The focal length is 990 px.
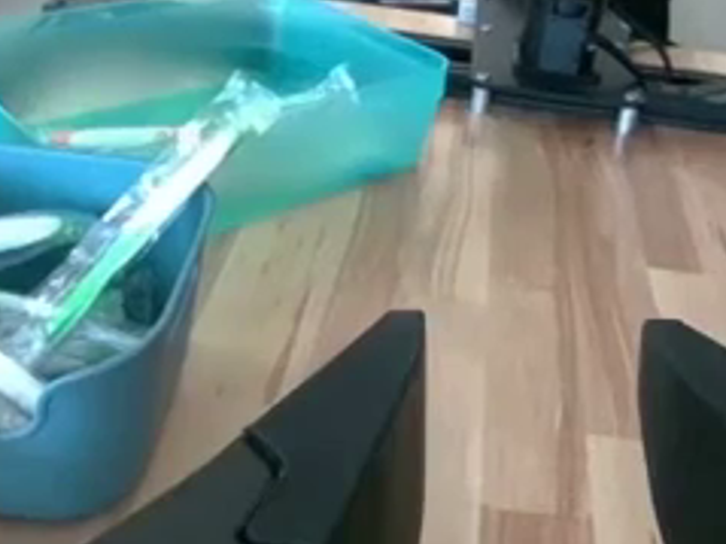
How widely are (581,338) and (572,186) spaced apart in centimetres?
16.3

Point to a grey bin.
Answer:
(77, 366)

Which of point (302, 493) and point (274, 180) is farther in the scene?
point (274, 180)

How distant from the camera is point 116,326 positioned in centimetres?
40.7

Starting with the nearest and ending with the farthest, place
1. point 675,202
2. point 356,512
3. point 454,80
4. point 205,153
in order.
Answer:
point 356,512 → point 205,153 → point 675,202 → point 454,80

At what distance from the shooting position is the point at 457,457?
404 millimetres

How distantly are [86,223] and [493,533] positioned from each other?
20.8 centimetres

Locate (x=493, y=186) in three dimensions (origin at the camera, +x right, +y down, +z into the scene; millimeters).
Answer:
(82, -53, 607)

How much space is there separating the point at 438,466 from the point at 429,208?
0.213m

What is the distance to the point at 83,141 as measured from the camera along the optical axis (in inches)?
23.15

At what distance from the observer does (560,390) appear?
0.444 metres

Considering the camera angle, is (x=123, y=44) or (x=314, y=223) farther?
(x=123, y=44)

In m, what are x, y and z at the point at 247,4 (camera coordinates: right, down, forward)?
(-0.081, -0.192, 0.702)

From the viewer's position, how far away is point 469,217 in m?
0.571

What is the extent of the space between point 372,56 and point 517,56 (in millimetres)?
144

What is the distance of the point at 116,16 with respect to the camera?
65.0 cm

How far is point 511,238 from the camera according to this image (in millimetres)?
554

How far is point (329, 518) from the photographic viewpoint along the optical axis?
2.57 inches

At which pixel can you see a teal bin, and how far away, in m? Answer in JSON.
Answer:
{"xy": [308, 156], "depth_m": 0.564}
